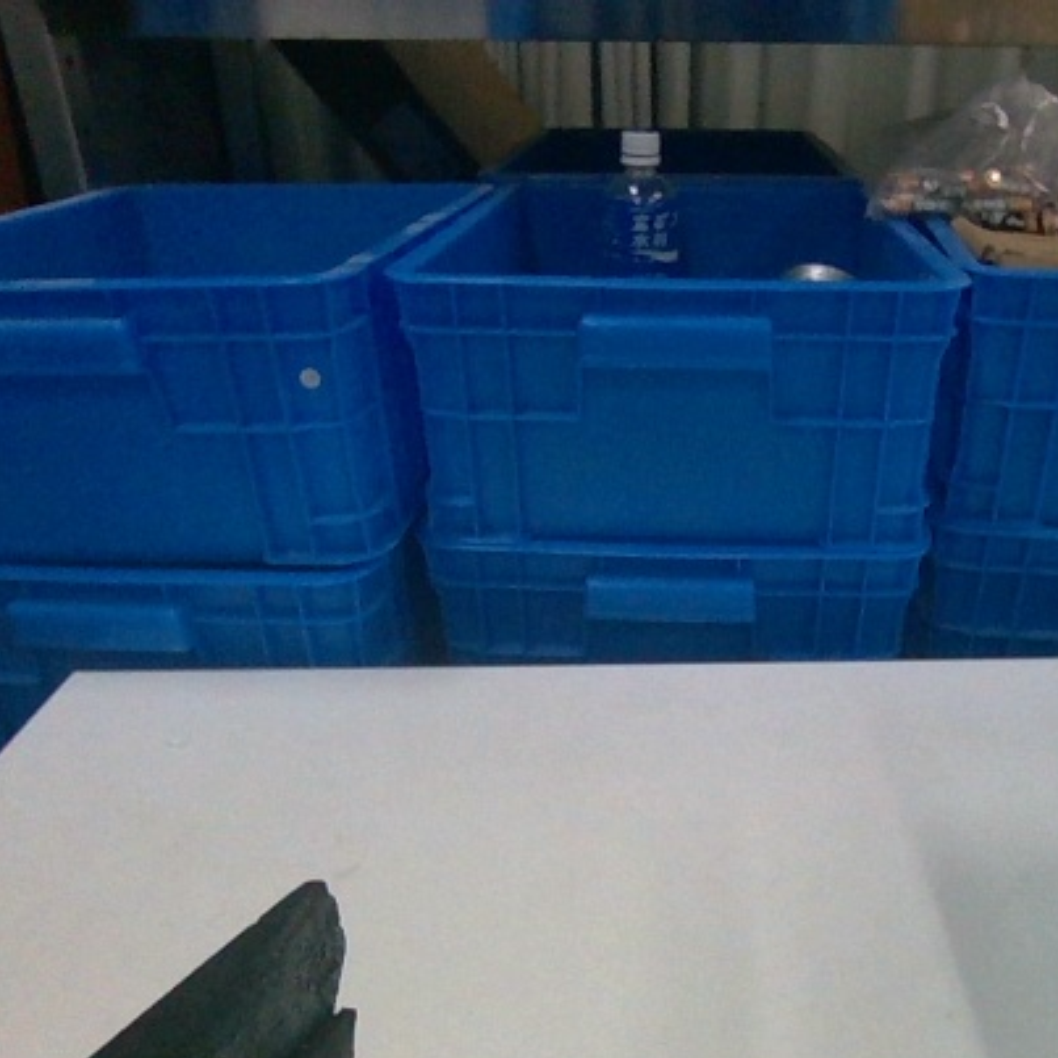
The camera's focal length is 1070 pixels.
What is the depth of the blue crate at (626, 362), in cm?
58.4
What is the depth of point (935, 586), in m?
0.69
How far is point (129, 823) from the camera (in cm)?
49.1
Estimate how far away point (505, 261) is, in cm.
81.9
